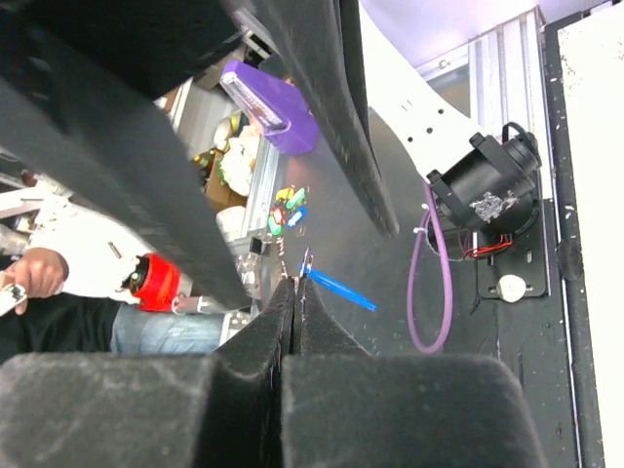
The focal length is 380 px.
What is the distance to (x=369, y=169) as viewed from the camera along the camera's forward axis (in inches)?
3.61

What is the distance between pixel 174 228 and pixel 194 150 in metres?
2.598

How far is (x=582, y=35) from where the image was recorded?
45.8 centimetres

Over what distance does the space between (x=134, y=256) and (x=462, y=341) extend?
29.22 inches

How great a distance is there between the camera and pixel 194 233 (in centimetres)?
10.6

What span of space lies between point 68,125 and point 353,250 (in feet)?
1.743

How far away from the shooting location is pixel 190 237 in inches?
4.06

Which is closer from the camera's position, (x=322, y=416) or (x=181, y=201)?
(x=322, y=416)

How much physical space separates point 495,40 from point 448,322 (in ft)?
1.392

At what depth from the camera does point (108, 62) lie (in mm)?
103

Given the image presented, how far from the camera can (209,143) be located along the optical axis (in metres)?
2.596

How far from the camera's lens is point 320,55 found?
7.6 centimetres

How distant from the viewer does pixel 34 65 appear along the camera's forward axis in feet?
0.253

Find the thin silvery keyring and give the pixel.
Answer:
[307,261]

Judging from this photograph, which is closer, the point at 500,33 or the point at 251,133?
the point at 500,33

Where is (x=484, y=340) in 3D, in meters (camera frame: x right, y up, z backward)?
(0.186, -0.115, -0.418)

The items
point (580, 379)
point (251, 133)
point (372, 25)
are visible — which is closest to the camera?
point (372, 25)

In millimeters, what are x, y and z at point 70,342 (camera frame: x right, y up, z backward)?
(-600, -262, -931)
